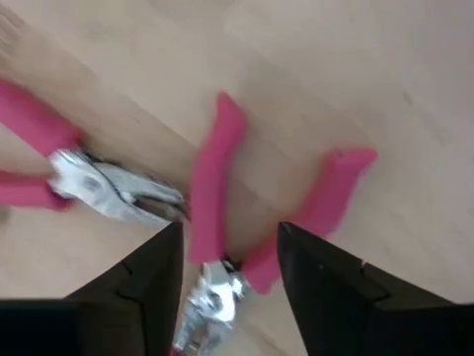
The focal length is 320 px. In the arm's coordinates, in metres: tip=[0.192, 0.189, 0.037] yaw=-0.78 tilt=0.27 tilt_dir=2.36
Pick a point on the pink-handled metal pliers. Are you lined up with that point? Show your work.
Pink-handled metal pliers: at (212, 214)
Going straight down, the gripper lands at: (245, 190)
Gap right in the picture ~ -0.013 m
Gap up in the picture ~ -0.009 m
Picture right, in the arm's axes = (cos(yaw), sin(yaw)) = (cos(-0.78), sin(-0.78)) = (0.711, -0.703)
Picture up, in the arm's axes = (-sin(yaw), cos(yaw)) = (0.703, 0.711)
Move = gap right * picture right + gap up * picture up = -0.013 * (0.711, -0.703) + (-0.009) * (0.703, 0.711) = (-0.016, 0.003) m
Goal = tip + move = (0.192, 0.189) + (-0.016, 0.003) = (0.176, 0.192) m
Length of the move = sqrt((-0.016)**2 + 0.003**2) = 0.016 m
Lined up (within 0.02 m)? 0.016 < 0.02, so yes
